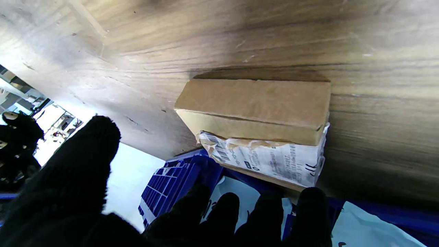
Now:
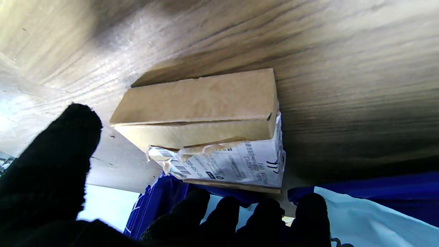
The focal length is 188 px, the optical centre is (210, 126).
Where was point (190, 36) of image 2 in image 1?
[298, 60]
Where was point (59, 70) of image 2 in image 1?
[147, 50]
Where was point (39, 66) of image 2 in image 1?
[129, 42]
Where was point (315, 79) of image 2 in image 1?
[397, 122]
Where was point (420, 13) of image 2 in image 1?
out of view
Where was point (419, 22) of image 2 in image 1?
out of view
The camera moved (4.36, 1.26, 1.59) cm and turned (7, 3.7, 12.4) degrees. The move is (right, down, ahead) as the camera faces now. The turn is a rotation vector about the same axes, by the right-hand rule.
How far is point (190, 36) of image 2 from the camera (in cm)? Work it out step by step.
Same point in image 1: (298, 60)
Lens distortion: small
Without the rotation = (298, 60) rotated by (-7, -3.7, -12.4) degrees = (268, 71)
Disparity in x = 268 - 190 = 78 px
Pixels from centre = 268 - 210 = 58 px
Depth = (focal length × move right - pixels from centre × move ahead) / disparity = (188 × 4.36 - 58 × 1.59) / 78 = (819.68 - 92.22) / 78 = 727.46 / 78 = 9.3 cm
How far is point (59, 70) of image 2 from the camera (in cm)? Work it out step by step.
Same point in image 1: (147, 50)
Lens distortion: small
Without the rotation = (147, 50) rotated by (-7, -3.7, -12.4) degrees = (123, 90)
Disparity in x = 123 - 59 = 64 px
Pixels from centre = 123 - 210 = -87 px
Depth = (focal length × move right - pixels from centre × move ahead) / disparity = (188 × 4.36 - (-87) × 1.59) / 64 = (819.68 - (-138.33)) / 64 = 958.01 / 64 = 15.0 cm
